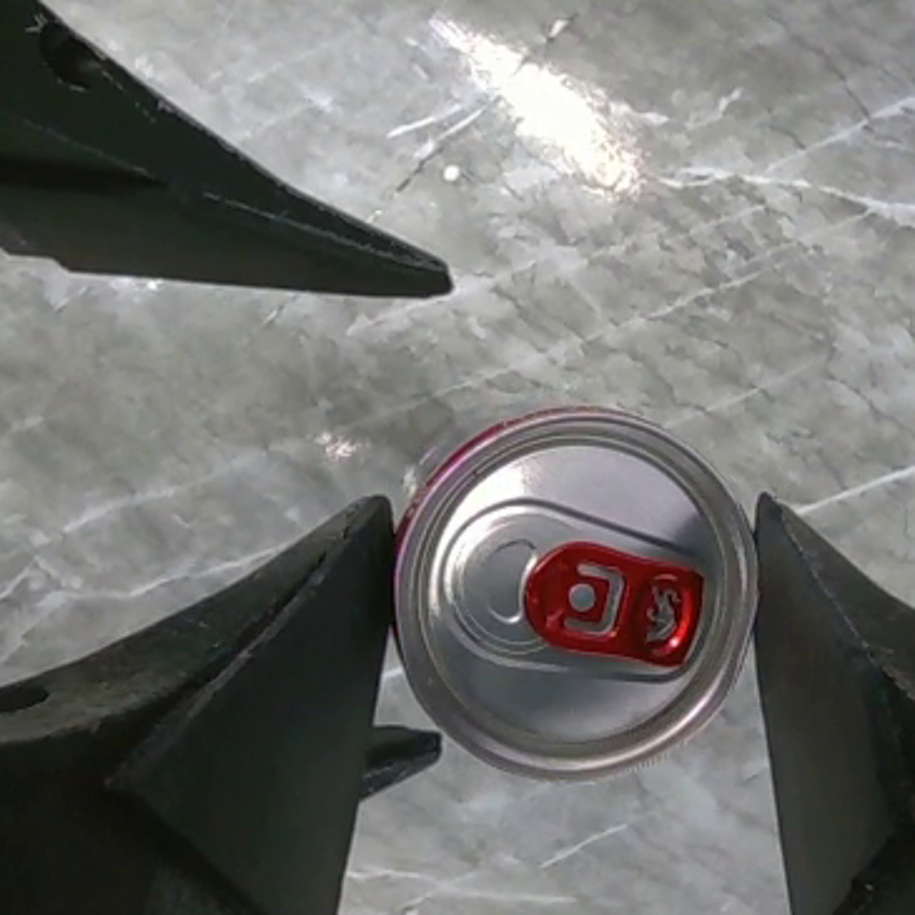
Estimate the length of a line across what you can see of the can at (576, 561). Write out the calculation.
Real size ≈ 5.1 cm
Endpoints: (576, 409), (576, 778)
Size in pixels = 778 − 409 = 369 px
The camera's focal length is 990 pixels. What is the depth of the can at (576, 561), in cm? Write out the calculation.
Distance from the camera = focal length × real size ÷ size in pixels = 990 × 5.1 ÷ 369 = 13.7 cm
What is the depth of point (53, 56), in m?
0.122
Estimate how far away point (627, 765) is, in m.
0.138
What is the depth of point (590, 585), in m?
0.138
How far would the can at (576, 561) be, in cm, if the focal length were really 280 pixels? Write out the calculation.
Distance from the camera = focal length × real size ÷ size in pixels = 280 × 5.1 ÷ 369 = 3.9 cm
